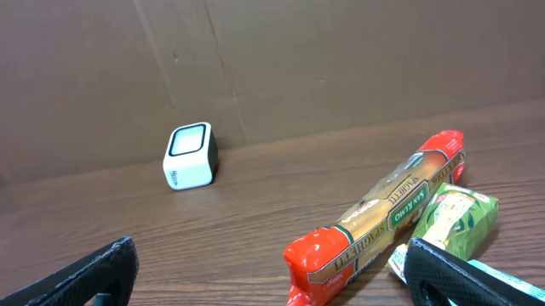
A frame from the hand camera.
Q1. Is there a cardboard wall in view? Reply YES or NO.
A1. YES

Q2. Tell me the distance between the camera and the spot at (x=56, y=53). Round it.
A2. Approx. 62 centimeters

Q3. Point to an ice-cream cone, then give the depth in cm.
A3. Not in this picture

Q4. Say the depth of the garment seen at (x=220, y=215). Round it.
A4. Can't see any garment

